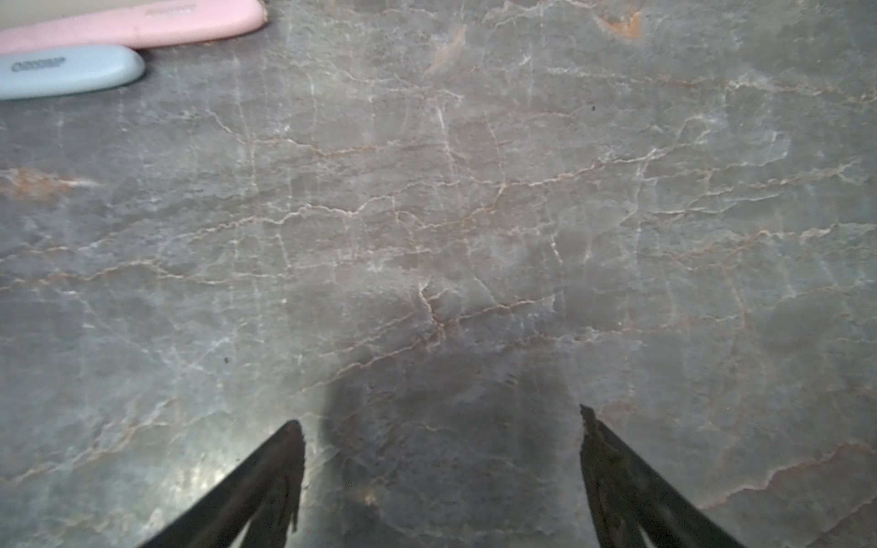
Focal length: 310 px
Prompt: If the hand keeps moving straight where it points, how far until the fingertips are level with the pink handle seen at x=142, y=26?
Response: 3.1 in

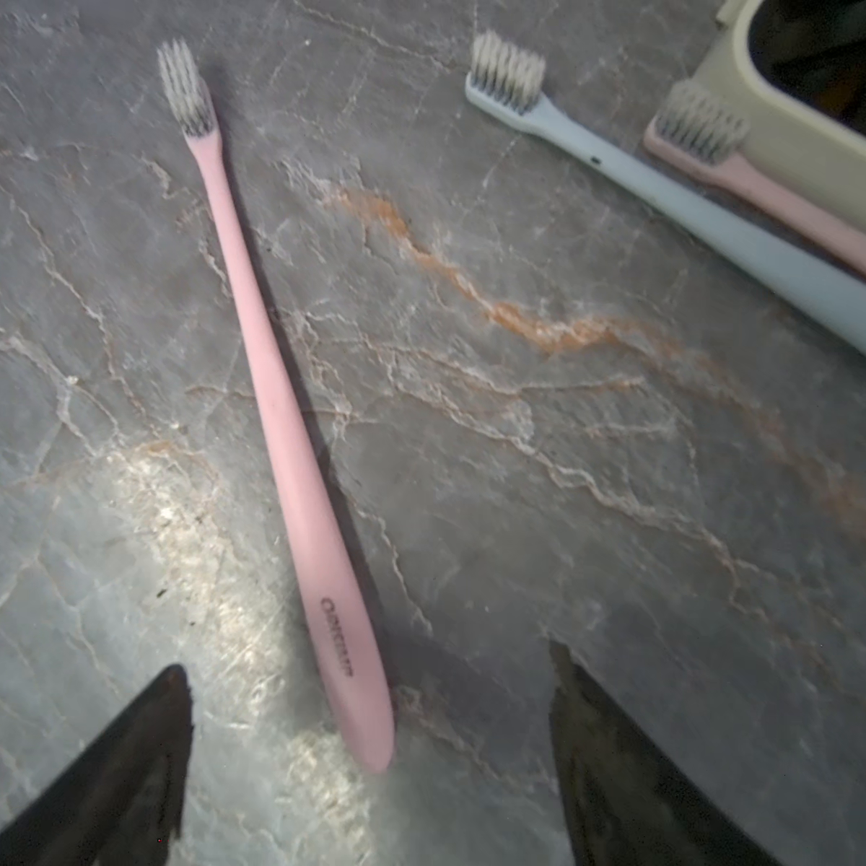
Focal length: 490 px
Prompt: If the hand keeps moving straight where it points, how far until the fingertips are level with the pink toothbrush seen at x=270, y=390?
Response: 2.3 in

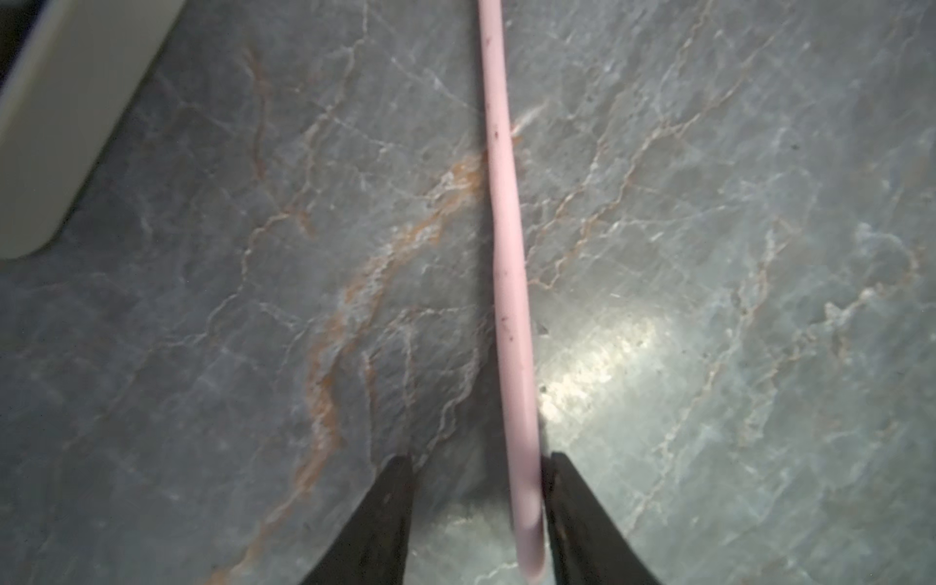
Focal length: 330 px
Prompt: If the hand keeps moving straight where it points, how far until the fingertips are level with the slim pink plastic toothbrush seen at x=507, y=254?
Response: 0.9 in

